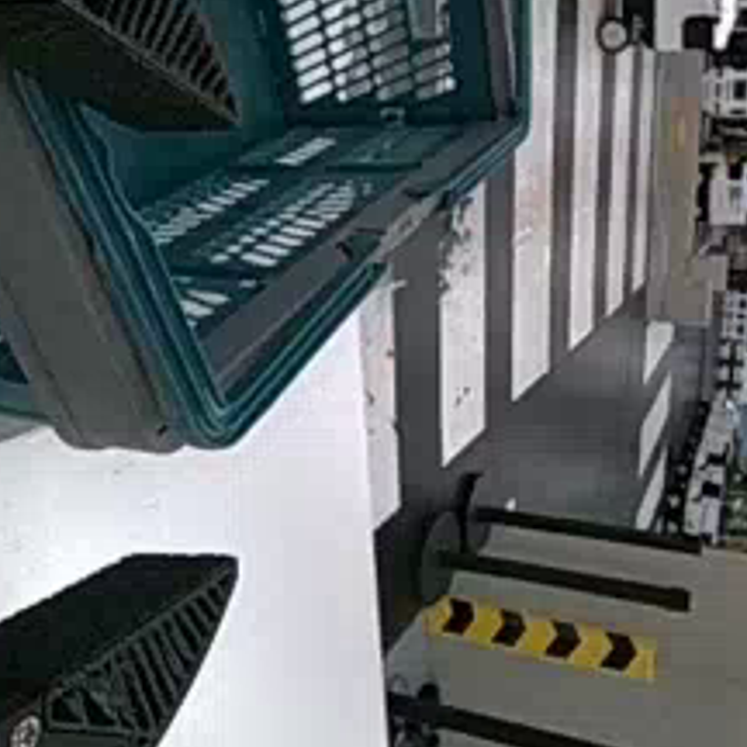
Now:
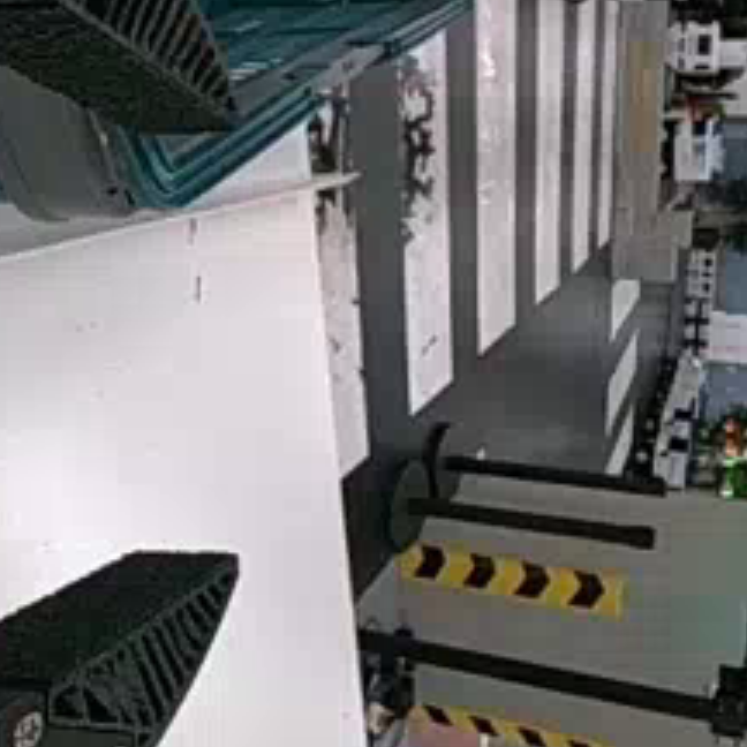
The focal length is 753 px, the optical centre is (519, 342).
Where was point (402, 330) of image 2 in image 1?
[437, 381]
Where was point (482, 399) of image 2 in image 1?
[513, 446]
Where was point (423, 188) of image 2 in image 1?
[461, 239]
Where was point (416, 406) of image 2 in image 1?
[449, 456]
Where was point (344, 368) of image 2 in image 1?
[378, 421]
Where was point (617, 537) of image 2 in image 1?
[650, 598]
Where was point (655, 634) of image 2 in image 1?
[689, 701]
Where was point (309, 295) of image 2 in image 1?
[352, 401]
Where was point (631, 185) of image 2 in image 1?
[665, 228]
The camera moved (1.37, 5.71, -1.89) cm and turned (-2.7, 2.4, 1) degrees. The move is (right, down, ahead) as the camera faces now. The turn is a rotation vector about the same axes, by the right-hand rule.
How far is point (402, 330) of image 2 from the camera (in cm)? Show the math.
Match in image 1: (437, 381)
Lens distortion: small
Without the rotation = (437, 381) rotated by (2.7, -2.4, -1) degrees = (405, 347)
Disparity in y = 347 - 330 = 17 px
Pixels from centre = 347 - 342 = 5 px
Depth = (focal length × move down - pixels from centre × move ahead) / disparity = (753 × 5.71 - 5 × (-1.89)) / 17 = (4299.63 - (-9.45)) / 17 = 4309.08 / 17 = 253.5 cm
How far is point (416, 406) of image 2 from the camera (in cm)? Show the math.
Match in image 1: (449, 456)
Lens distortion: small
Without the rotation = (449, 456) rotated by (2.7, -2.4, -1) degrees = (419, 422)
Disparity in y = 422 - 406 = 16 px
Pixels from centre = 422 - 342 = 80 px
Depth = (focal length × move down - pixels from centre × move ahead) / disparity = (753 × 5.71 - 80 × (-1.89)) / 16 = (4299.63 - (-151.2)) / 16 = 4450.83 / 16 = 278.2 cm
